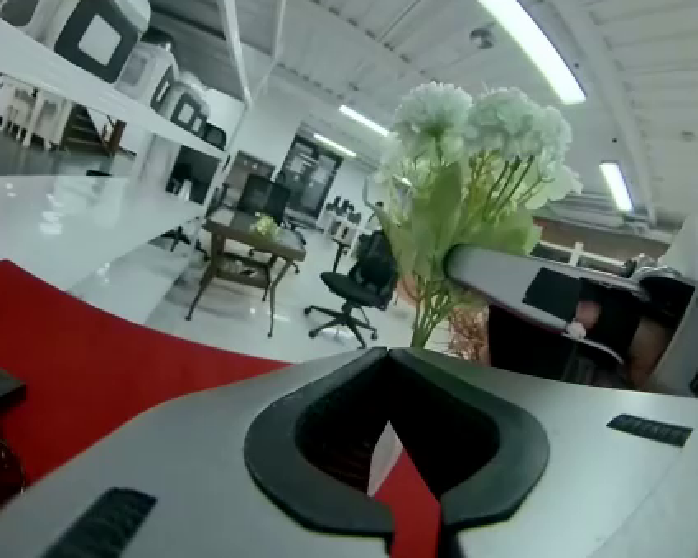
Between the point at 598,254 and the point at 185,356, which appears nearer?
the point at 185,356

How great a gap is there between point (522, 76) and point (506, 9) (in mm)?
1164

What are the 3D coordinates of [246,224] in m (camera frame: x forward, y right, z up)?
(1.593, -0.689, 0.341)

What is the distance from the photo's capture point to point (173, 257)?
1706 millimetres

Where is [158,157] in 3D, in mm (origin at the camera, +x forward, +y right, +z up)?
(1467, -1410, 802)

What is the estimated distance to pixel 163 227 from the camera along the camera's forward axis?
0.965m

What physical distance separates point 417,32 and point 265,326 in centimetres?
296.0

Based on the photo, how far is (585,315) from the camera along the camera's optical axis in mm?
84

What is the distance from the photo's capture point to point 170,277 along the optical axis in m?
1.462

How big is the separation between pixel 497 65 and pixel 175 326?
335.8 centimetres

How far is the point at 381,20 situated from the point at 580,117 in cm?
236.4

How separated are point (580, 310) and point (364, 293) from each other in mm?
1919

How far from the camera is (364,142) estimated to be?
4.232 m

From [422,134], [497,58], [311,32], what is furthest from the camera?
[311,32]

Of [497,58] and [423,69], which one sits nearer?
[497,58]

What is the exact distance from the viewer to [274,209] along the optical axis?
2.428 m

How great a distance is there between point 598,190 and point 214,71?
493.6 centimetres

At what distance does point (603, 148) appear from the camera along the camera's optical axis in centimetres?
175.9

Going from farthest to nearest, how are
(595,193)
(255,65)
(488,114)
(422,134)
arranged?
(255,65) → (595,193) → (422,134) → (488,114)

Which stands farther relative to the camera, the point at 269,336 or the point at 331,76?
the point at 331,76

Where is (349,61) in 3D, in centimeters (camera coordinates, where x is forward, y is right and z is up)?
(256.3, -7.3, 288.0)

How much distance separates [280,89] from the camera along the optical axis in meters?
3.799

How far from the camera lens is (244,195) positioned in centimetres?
225.4
